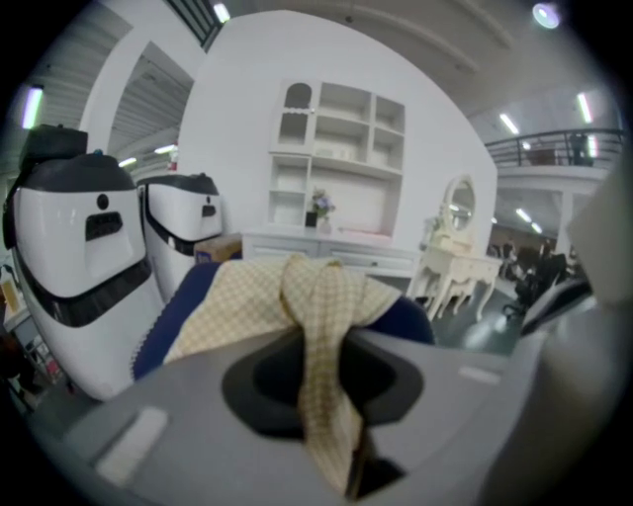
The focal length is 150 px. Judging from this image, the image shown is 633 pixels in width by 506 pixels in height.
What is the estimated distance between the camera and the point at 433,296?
4.801 ft

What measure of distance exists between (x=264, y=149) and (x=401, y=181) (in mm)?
1113

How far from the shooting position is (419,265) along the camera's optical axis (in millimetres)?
1380

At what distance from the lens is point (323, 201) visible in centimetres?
101.5

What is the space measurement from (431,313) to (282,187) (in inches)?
68.46

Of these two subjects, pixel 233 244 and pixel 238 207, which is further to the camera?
pixel 238 207

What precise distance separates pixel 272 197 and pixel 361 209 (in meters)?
0.741

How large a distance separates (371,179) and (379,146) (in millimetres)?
316

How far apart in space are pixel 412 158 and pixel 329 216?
100.0 centimetres

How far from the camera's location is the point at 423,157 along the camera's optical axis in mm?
1131

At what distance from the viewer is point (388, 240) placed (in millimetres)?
1004

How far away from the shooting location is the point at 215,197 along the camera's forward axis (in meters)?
0.887

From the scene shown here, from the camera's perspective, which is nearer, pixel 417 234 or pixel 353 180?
pixel 353 180

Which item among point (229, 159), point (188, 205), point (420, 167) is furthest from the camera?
point (420, 167)

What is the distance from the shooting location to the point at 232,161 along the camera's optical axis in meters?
1.048

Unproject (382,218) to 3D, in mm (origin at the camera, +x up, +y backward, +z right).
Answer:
(308, -1256, 577)

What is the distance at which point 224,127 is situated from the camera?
95.1 cm

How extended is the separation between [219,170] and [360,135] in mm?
1227

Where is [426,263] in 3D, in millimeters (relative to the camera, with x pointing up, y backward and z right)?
(-101, -1287, 1081)

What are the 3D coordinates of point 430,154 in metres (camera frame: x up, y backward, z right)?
(0.996, -1.123, 1.136)

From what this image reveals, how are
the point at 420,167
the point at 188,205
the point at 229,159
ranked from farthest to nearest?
the point at 420,167, the point at 229,159, the point at 188,205

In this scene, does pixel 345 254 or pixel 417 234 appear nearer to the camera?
pixel 345 254

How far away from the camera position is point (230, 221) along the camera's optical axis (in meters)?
1.180
